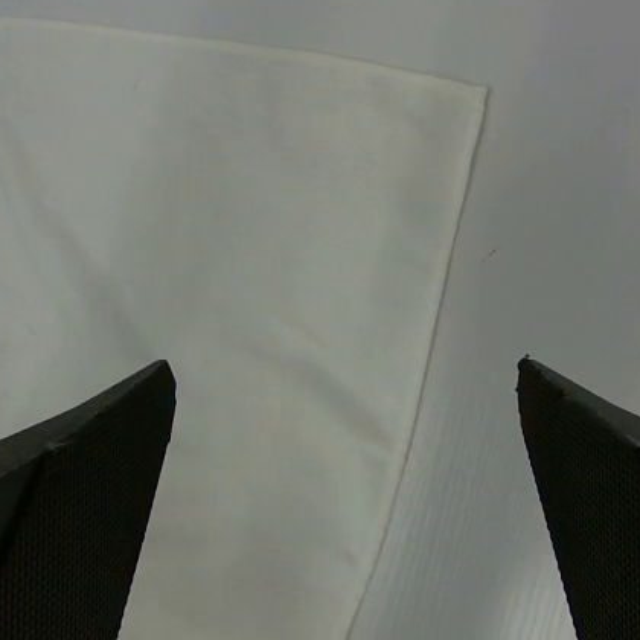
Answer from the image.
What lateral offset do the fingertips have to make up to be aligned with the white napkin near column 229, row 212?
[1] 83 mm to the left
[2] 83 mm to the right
[1] 83 mm to the left
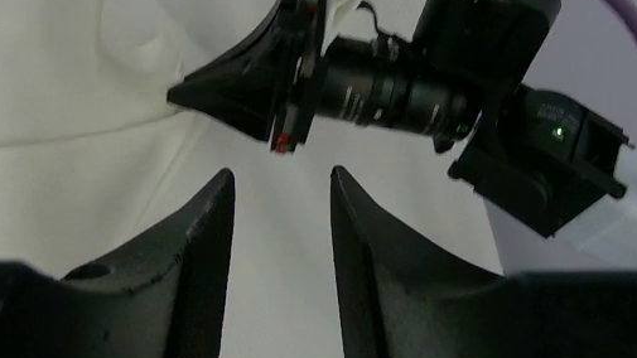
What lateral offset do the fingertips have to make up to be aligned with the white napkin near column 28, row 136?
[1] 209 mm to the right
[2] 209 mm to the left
[2] 209 mm to the left
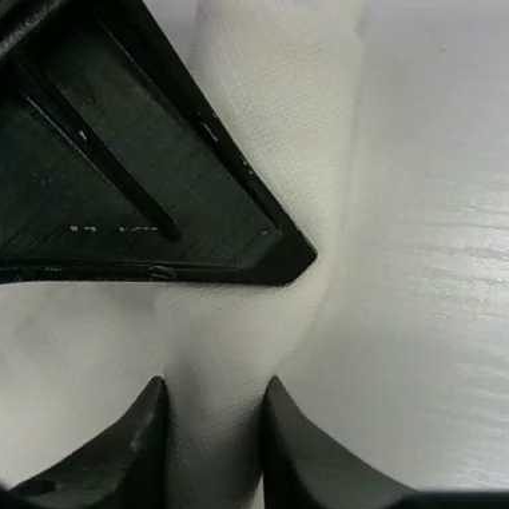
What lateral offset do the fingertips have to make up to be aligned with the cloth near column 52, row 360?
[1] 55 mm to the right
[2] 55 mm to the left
[2] 55 mm to the left
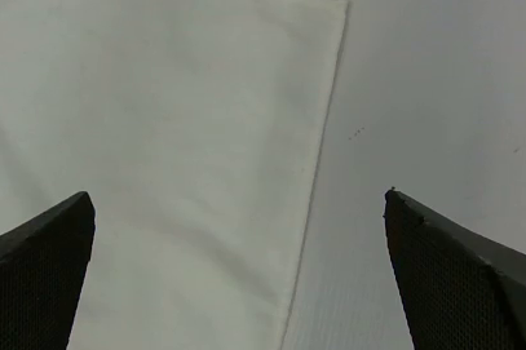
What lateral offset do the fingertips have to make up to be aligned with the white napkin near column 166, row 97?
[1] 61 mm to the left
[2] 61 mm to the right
[1] 61 mm to the left
